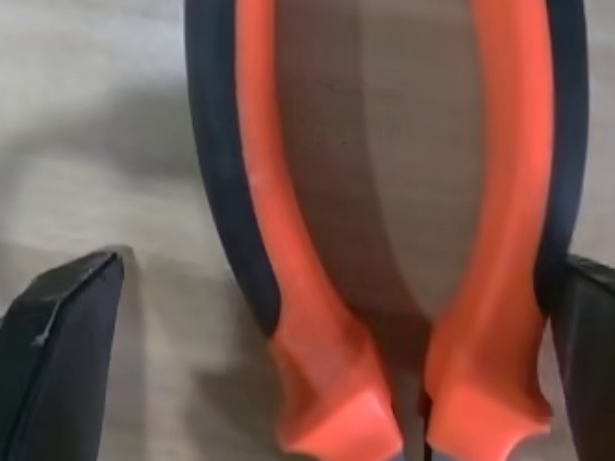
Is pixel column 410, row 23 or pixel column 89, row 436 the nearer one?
pixel column 89, row 436
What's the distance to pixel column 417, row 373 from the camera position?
~136 mm
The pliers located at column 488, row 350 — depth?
~115 mm
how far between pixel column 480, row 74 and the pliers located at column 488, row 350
~46 mm
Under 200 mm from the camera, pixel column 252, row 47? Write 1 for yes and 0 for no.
1
